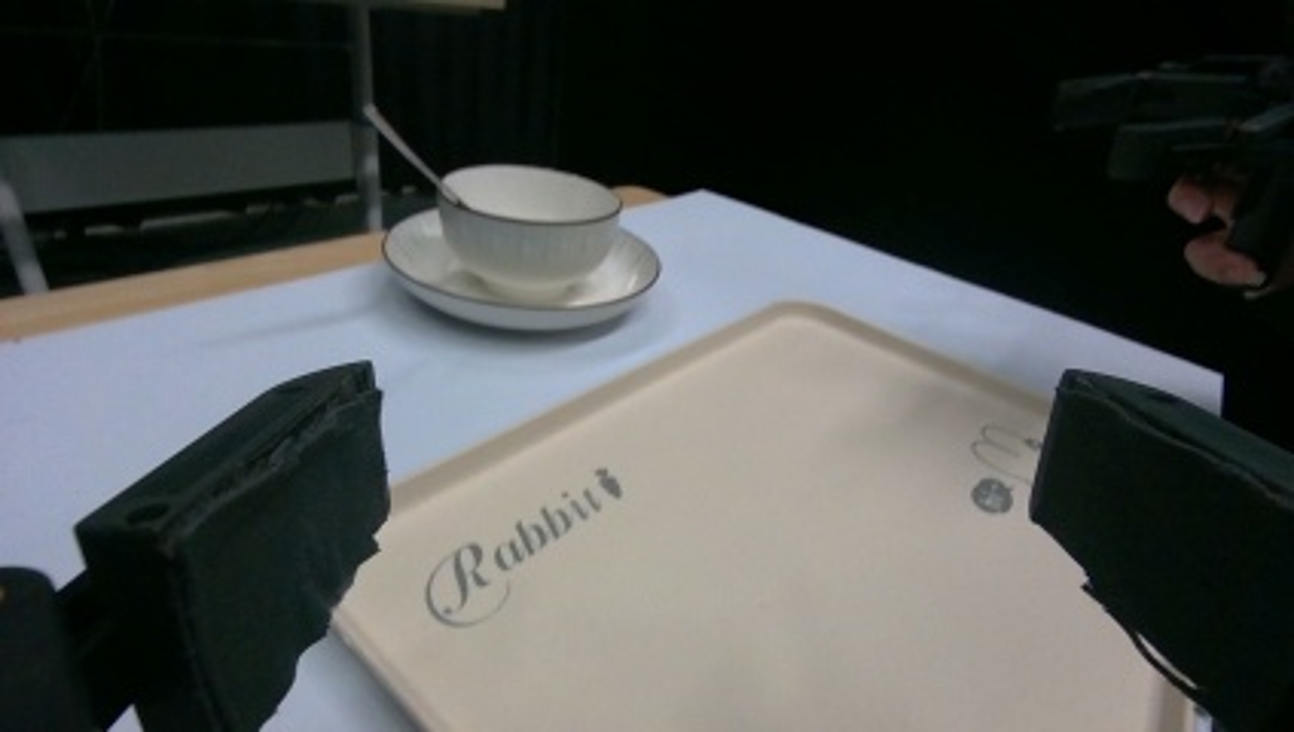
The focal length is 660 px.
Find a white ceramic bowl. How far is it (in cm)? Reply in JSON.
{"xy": [532, 233], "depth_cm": 37.3}
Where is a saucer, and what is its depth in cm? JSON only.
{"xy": [483, 309], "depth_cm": 37.2}
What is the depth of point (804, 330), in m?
0.463
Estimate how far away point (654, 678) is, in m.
0.213
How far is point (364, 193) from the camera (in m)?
1.788
